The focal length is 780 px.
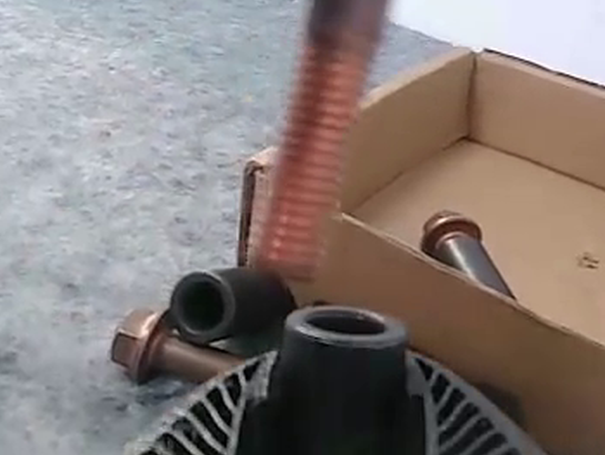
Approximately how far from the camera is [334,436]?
11.0 centimetres

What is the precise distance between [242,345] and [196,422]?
0.112 m

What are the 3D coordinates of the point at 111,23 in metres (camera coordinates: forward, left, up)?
(0.405, 0.096, 0.103)

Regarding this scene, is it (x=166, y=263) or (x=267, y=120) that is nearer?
(x=166, y=263)

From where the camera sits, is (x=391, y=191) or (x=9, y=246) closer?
(x=9, y=246)

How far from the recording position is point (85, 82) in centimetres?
34.2

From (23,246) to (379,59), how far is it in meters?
0.233

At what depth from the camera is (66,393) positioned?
194 millimetres

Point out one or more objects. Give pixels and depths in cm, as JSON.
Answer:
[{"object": "loose black sleeve", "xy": [223, 303], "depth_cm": 20.2}, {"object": "box wall", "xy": [560, 388], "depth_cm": 18.3}, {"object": "copper bolt", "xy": [154, 348], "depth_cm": 19.5}]

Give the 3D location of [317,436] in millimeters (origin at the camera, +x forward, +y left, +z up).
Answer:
(111, -2, -29)

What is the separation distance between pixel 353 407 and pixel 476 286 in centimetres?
8.4

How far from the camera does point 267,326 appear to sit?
0.213 metres

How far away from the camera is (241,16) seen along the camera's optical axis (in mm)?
441

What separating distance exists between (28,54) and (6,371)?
20.0 cm

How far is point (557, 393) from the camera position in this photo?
0.184m

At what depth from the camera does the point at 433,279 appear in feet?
0.628

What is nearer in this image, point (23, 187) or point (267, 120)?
point (23, 187)

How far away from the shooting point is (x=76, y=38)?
14.99 inches
